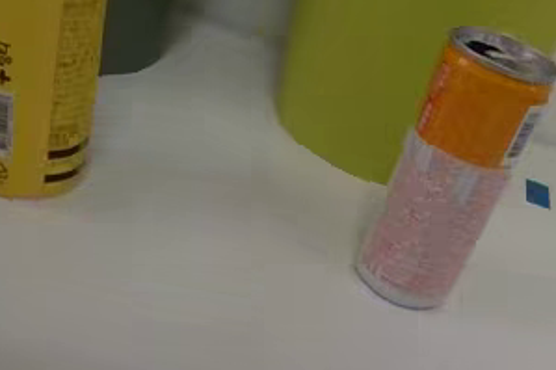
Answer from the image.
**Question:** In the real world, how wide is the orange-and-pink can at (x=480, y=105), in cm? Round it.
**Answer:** approx. 5 centimetres

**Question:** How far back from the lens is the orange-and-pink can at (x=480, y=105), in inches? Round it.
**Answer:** approx. 12 inches

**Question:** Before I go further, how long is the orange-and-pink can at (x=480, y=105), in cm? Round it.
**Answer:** approx. 14 centimetres

